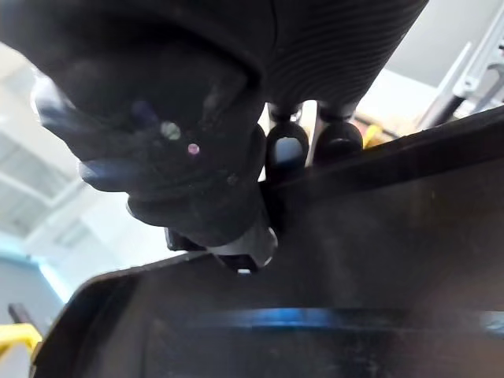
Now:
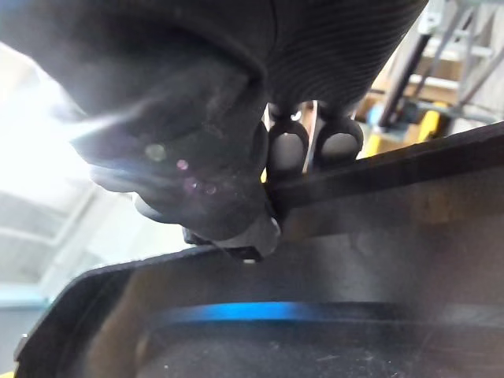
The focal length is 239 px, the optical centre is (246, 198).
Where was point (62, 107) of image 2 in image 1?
on the gripper
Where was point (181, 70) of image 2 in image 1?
on the gripper
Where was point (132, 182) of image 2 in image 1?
on the gripper
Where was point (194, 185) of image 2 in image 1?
moved
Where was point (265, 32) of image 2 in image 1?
on the gripper
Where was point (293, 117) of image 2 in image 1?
on the gripper
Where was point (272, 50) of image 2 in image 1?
on the gripper
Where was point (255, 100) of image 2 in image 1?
on the gripper
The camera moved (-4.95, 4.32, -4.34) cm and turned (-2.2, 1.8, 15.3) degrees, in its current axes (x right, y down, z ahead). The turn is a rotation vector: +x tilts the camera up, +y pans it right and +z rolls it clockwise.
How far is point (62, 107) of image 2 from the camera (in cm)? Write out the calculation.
In image 1: it moves with the camera, so can't triangulate
Depth ≈ 4.8 cm
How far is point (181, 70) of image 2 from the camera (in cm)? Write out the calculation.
In image 1: it moves with the camera, so can't triangulate
Depth ≈ 5.0 cm
